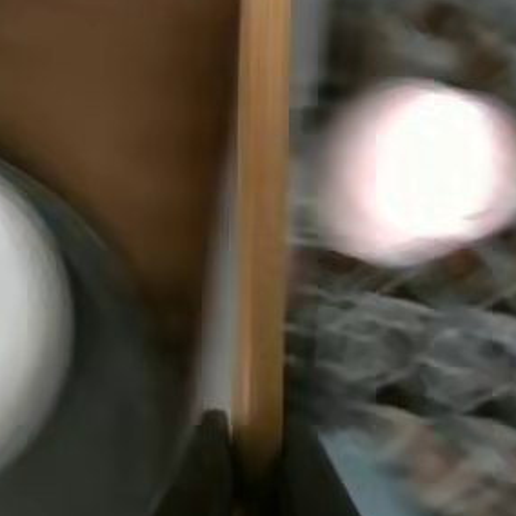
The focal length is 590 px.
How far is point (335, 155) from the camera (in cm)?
31.4
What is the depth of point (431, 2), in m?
0.320
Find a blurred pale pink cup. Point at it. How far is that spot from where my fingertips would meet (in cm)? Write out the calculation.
Where the fingertips would meet: pixel (253, 443), depth ≈ 9.5 cm
Blurred pale pink cup: pixel (424, 166), depth ≈ 31.2 cm
Ahead = object depth - fingertip depth = 31.2 - 9.5 = 21.7 cm
Right of the fingertips ≈ 9.0 cm
Down from the fingertips ≈ -6.7 cm
Distance = √(ahead² + right² + down²) = √(21.7² + 9.0² + (-6.7)²) = 24.4 cm
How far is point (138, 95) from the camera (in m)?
0.330
